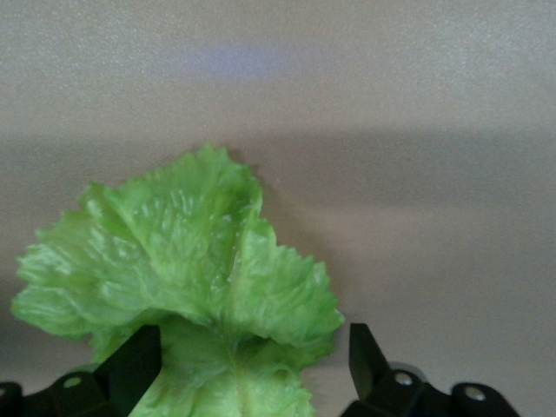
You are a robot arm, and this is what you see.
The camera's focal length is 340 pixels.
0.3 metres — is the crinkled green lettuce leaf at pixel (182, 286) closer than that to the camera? Yes
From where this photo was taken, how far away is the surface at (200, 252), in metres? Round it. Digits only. 0.13
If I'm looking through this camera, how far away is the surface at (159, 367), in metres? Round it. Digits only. 0.15
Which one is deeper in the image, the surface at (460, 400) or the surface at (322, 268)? surface at (322, 268)
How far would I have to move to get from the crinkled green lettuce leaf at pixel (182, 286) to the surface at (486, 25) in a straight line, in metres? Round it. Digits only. 0.15
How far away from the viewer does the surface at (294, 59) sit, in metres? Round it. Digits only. 0.12
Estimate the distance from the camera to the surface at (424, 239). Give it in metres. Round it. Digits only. 0.14
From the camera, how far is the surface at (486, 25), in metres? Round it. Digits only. 0.12
